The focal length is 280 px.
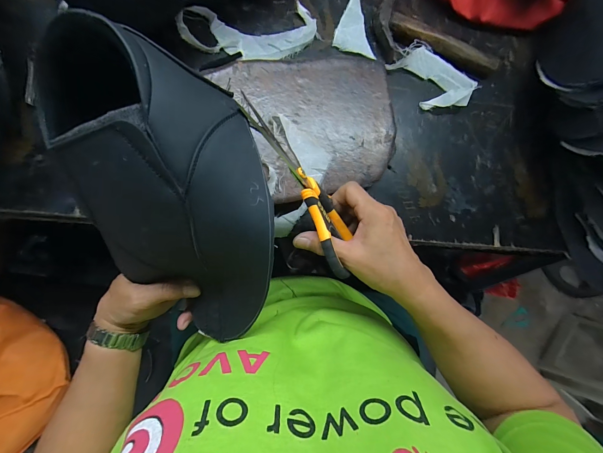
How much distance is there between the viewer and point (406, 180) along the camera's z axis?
376 mm

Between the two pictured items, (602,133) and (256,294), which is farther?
(602,133)

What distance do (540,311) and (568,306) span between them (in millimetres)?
138

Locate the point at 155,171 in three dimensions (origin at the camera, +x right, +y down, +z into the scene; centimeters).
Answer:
(-9.5, -3.6, 18.0)

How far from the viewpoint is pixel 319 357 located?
0.239 m

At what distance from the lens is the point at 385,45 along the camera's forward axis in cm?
37.4

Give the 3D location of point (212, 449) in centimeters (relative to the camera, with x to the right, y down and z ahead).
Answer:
(-5.2, 13.1, 16.3)

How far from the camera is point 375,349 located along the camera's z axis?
239mm

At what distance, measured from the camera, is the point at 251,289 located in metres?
0.224

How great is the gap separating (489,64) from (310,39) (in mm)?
253

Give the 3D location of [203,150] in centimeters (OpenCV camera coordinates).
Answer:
(-6.7, -5.1, 18.8)

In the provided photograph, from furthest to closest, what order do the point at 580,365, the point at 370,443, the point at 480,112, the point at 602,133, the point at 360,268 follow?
the point at 580,365, the point at 480,112, the point at 602,133, the point at 360,268, the point at 370,443

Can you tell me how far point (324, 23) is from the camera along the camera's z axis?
1.242 ft

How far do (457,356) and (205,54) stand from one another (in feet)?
1.464

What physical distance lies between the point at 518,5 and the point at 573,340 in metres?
1.321

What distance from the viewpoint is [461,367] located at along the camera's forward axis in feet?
0.907

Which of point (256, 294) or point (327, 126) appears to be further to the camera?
point (327, 126)

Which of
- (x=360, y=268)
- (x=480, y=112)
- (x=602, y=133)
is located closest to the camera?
(x=360, y=268)

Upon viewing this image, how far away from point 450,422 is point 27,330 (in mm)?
595

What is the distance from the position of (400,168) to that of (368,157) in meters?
0.056

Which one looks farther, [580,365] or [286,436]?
[580,365]

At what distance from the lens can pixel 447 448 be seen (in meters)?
0.170

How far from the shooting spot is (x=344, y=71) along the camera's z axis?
355mm
